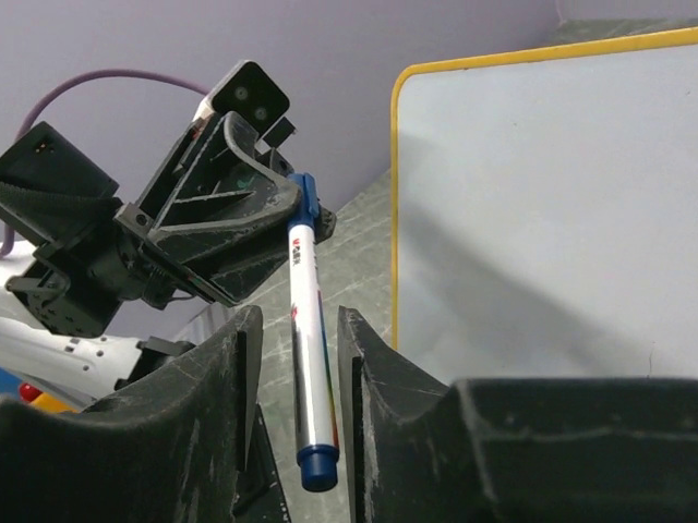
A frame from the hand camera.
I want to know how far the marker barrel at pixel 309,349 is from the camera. About 136 mm.
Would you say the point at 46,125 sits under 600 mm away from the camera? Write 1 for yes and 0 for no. 1
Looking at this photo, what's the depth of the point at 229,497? About 111 mm.
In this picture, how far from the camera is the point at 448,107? About 291 mm.
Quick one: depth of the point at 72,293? About 309 mm.
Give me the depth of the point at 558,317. About 250 mm.
